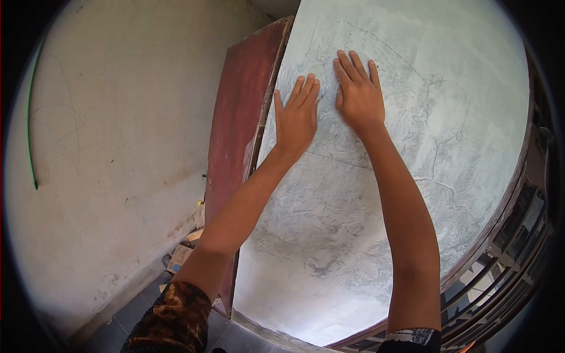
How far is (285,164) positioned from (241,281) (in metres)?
0.657

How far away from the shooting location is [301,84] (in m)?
0.325

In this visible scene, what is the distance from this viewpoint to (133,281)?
102.9cm

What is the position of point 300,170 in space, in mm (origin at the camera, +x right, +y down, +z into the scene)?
(42, -24, 411)

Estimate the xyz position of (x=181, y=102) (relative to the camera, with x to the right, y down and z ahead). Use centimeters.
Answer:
(-74.4, -58.2, 108.9)

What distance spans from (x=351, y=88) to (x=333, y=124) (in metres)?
0.095

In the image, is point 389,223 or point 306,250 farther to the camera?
point 306,250

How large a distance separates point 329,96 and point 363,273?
1.556 feet

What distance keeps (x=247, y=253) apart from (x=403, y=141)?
0.593m

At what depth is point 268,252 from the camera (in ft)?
1.829

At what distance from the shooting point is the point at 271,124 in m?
0.398

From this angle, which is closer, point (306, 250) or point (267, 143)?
point (267, 143)

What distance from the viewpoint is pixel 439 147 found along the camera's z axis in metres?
0.257

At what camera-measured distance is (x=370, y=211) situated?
37.4cm

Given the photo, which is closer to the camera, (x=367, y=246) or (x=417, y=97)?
(x=417, y=97)

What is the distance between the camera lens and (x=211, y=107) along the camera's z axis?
1.387 metres

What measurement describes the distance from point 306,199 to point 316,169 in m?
0.083

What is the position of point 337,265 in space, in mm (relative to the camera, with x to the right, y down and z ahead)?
(161, 246, 464)

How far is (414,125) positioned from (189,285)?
0.471 meters

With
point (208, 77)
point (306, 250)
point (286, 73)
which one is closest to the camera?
point (286, 73)

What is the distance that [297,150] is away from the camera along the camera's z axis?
337 mm

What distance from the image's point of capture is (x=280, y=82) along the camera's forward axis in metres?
0.353

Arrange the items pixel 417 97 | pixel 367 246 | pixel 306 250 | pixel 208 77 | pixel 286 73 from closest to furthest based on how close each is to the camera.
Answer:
pixel 417 97, pixel 286 73, pixel 367 246, pixel 306 250, pixel 208 77
